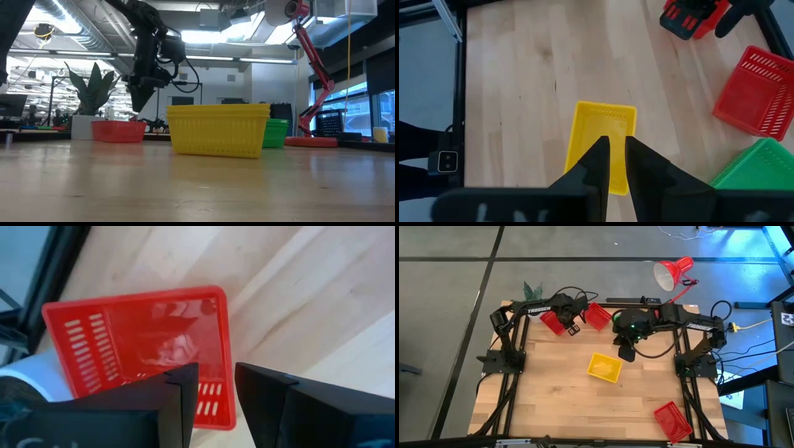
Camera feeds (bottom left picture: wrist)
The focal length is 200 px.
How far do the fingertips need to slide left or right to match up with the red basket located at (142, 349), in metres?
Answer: Left by 0.072 m
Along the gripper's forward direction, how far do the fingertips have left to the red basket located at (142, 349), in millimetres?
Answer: Roughly 103 mm
